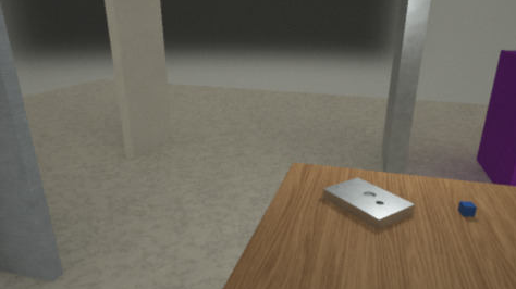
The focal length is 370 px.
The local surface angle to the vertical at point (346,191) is 90°.
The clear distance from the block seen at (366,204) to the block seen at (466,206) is 9.7 cm.
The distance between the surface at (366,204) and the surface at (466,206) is 19.9 cm.
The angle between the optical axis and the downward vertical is 71°.
